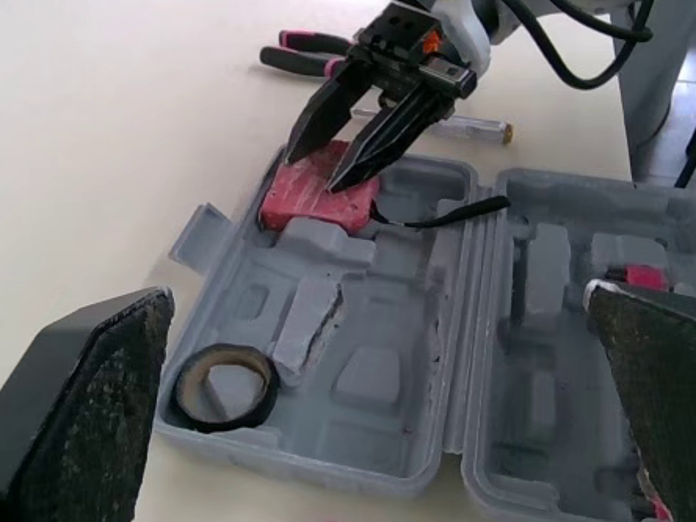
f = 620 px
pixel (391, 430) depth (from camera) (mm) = 239
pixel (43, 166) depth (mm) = 377
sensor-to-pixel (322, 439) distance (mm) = 240
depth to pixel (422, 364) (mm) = 259
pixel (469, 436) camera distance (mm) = 227
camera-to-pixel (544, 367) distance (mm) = 263
